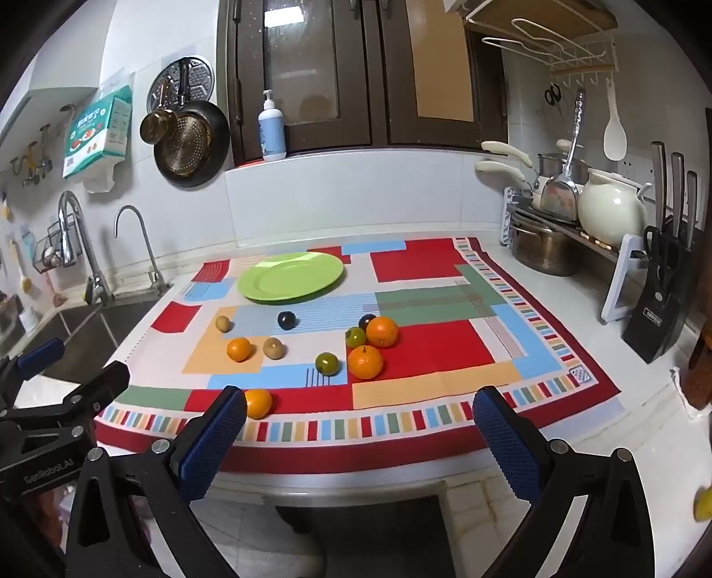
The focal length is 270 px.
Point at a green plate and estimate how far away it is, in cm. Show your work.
Pixel: (290, 275)
Endpoints: (237, 283), (343, 268)
Size in pixels = sqrt((343 - 237)^2 + (283 - 268)^2) = 107 px
Actual size: about 21.7 cm
Depth = focal length * actual size / size in pixels = 270 * 21.7 / 107 = 54.8 cm
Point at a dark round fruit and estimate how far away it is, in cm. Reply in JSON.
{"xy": [285, 319], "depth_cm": 39.4}
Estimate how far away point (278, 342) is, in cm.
34.4
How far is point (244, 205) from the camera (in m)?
0.60
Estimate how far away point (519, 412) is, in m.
0.24
